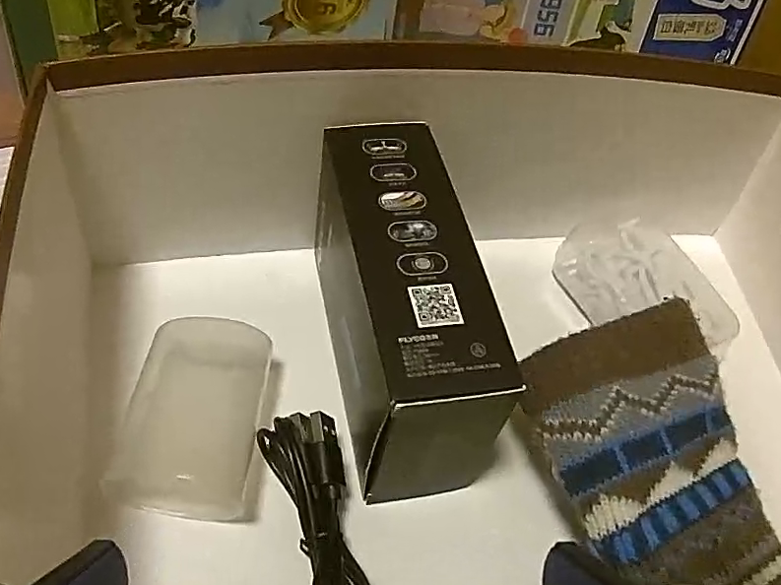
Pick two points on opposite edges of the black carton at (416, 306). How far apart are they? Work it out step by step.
Physical size ≈ 14.5 cm
Edges: (383, 124), (449, 489)
Apparent size = sqrt((449 - 383)^2 + (489 - 124)^2) = 371 px
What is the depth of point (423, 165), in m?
0.273
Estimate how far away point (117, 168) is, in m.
0.286
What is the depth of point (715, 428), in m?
0.270
